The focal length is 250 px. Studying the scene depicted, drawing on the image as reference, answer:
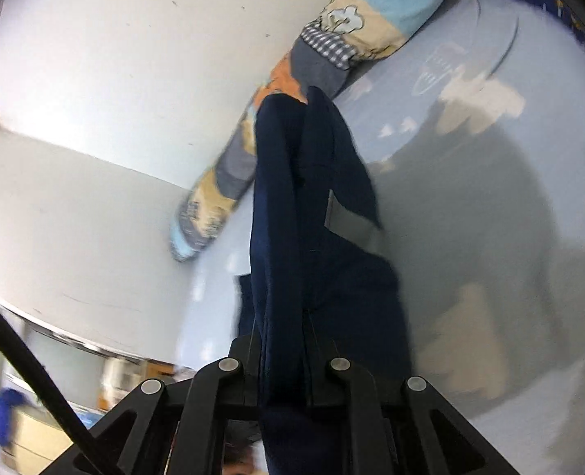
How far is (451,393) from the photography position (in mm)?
145

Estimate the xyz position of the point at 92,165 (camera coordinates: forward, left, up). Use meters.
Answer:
(1.172, 1.250, 0.478)

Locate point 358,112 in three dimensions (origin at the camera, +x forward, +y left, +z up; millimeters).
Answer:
(431, -128, 241)

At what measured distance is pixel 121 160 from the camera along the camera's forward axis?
4.185 feet

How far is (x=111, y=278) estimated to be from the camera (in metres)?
1.01

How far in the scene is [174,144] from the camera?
124.0 cm

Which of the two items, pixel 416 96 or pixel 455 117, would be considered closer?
pixel 455 117

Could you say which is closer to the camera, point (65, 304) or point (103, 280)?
point (65, 304)

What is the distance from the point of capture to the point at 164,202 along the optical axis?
54.83 inches

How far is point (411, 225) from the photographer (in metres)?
0.25

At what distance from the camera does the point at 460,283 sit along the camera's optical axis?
18.2 cm

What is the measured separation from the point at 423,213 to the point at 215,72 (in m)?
1.11

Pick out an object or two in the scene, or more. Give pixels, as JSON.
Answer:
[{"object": "navy garment", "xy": [306, 213]}, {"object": "black cable", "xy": [16, 336]}]

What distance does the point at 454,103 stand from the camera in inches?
9.21

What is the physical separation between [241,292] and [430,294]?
383 millimetres

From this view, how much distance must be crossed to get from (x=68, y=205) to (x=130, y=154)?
19.37 inches

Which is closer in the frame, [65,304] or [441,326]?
[441,326]

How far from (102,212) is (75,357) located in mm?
1807
